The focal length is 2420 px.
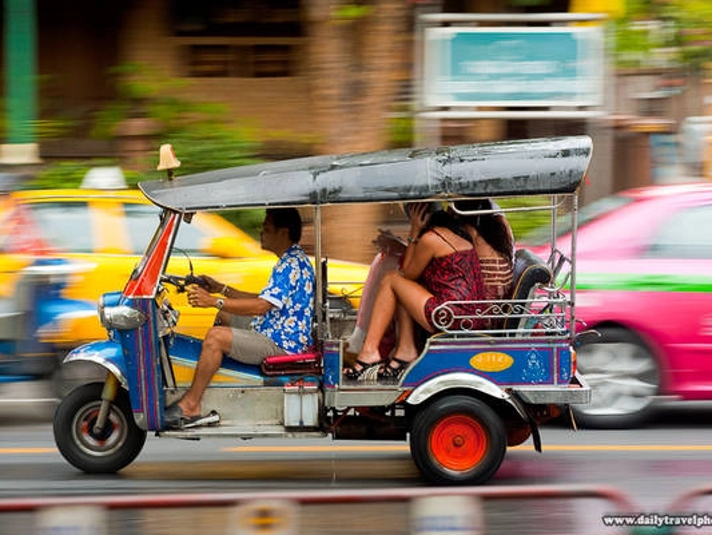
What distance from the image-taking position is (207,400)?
13.8 m

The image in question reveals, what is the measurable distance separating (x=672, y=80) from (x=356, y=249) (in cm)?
725

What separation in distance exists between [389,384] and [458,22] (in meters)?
12.3

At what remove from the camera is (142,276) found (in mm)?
13741

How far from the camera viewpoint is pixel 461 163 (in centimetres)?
1319

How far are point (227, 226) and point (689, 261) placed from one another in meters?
3.80

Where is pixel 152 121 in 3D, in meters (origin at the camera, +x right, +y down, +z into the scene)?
(-2.42, -1.75, 28.87)

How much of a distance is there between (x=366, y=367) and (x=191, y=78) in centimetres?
1782

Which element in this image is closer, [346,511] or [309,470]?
[346,511]

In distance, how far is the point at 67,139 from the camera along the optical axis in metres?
30.0

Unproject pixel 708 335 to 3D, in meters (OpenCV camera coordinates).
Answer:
(2.47, 0.47, 16.92)

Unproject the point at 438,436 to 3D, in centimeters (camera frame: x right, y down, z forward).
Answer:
(47, 95, 1359)

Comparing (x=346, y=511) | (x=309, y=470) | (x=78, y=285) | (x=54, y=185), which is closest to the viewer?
(x=346, y=511)

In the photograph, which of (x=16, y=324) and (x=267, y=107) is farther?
(x=267, y=107)

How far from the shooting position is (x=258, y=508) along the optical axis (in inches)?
287

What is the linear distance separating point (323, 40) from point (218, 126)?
4.27 metres

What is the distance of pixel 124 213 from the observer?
60.8 feet

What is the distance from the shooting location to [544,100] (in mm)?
25097

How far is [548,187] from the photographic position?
1304cm

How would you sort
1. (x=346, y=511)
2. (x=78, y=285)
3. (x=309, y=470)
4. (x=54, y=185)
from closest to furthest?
(x=346, y=511) < (x=309, y=470) < (x=78, y=285) < (x=54, y=185)

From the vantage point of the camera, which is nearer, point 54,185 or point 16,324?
point 16,324

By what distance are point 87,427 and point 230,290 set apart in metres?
1.16

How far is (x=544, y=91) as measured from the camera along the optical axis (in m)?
25.0
